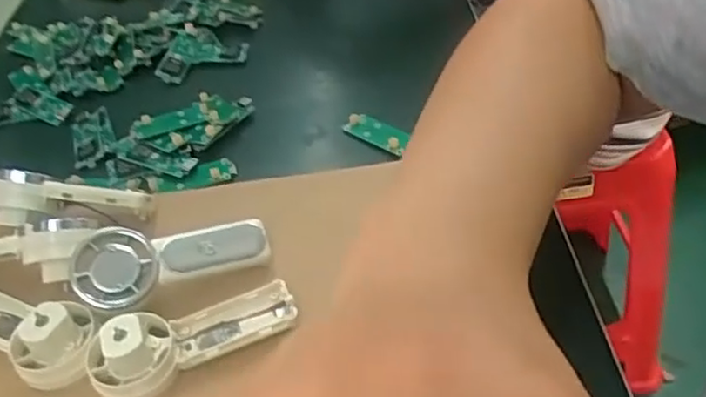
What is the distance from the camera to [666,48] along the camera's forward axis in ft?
0.880

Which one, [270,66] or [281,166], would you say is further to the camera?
[270,66]

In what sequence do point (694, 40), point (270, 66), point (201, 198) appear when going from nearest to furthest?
point (694, 40) < point (201, 198) < point (270, 66)

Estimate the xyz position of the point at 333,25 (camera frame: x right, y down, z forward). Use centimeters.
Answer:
(-1.6, -14.2, 55.5)

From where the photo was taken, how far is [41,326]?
0.297 metres

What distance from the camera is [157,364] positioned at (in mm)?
295

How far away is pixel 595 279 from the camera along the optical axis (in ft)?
3.895

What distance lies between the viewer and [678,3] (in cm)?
25.3

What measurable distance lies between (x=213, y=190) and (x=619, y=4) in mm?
235

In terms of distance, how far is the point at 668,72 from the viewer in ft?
0.914

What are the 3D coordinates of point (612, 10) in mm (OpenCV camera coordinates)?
(105, -76, 275)

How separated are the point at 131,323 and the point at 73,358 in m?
0.037

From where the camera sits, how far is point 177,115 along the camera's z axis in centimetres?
43.9

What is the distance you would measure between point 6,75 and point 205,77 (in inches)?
6.31

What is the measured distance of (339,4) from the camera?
22.07 inches

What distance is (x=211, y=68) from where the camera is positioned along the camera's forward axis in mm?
501

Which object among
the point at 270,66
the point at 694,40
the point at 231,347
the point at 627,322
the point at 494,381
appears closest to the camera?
the point at 494,381

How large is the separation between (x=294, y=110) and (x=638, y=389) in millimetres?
832

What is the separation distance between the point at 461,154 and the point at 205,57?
31.5 centimetres

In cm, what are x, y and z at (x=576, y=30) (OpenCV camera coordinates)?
(9.1, -6.8, 27.6)

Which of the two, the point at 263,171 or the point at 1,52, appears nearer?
the point at 263,171

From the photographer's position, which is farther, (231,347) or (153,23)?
(153,23)

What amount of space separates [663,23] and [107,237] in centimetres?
25.8
